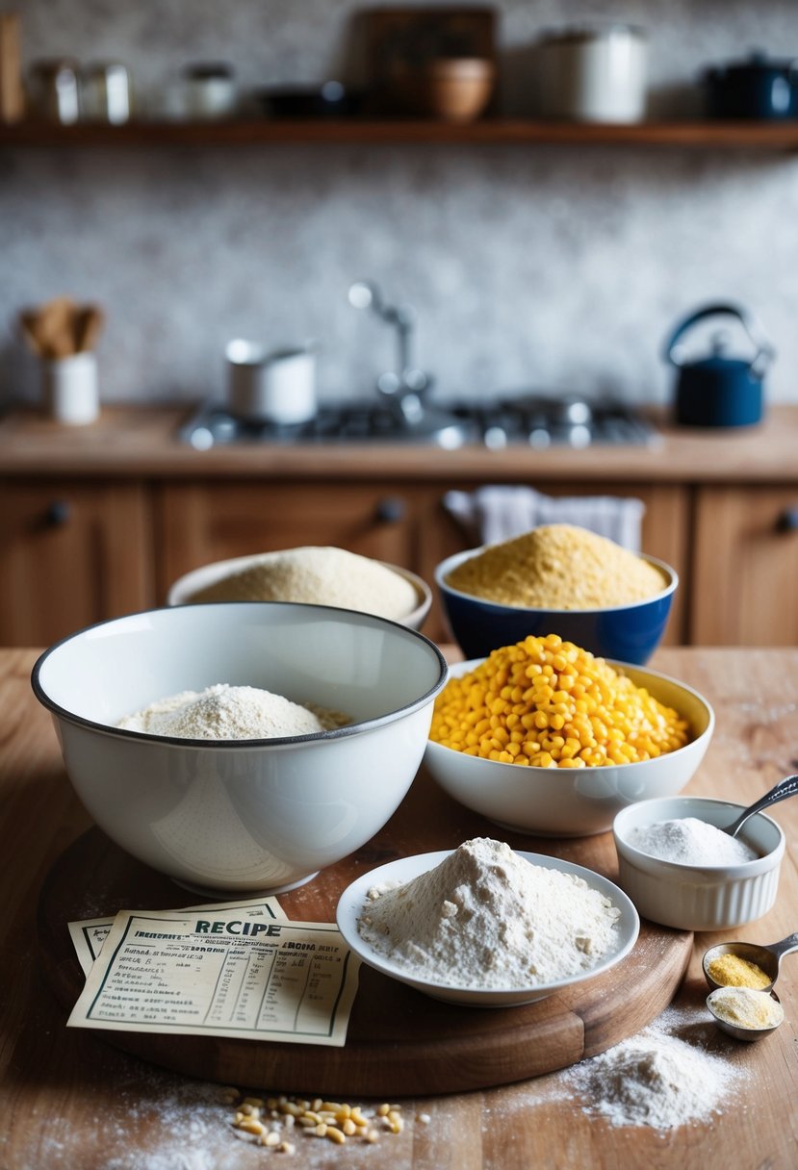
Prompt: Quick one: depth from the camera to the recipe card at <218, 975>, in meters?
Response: 1.10 metres

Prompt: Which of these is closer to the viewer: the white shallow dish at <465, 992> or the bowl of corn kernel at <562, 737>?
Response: the white shallow dish

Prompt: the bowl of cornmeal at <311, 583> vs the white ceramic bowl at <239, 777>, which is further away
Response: the bowl of cornmeal

